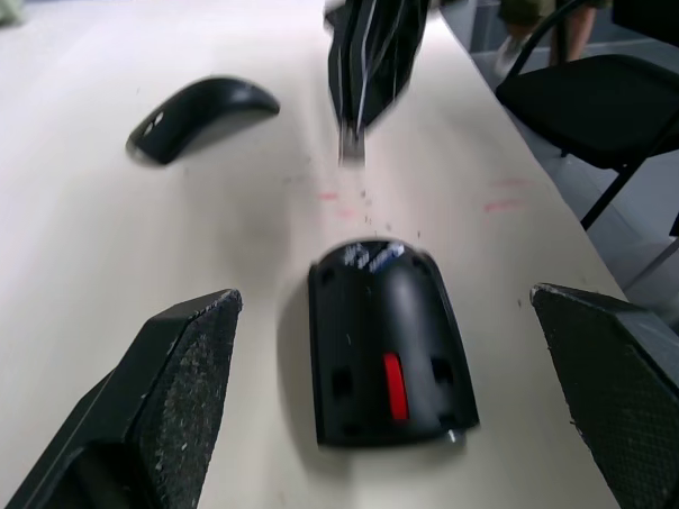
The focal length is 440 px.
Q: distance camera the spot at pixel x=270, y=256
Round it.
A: 23 centimeters
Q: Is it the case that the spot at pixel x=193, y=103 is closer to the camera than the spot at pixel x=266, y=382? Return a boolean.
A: False
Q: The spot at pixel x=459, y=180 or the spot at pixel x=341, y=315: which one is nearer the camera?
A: The spot at pixel x=341, y=315
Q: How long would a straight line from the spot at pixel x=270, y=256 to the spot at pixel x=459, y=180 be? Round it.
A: 12 centimeters
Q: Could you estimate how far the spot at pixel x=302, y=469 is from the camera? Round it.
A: 15 centimeters
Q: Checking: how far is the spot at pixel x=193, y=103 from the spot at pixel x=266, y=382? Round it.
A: 22 centimeters
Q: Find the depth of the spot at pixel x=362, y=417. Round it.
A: 15 centimeters
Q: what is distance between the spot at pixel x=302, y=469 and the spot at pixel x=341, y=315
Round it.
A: 6 centimeters
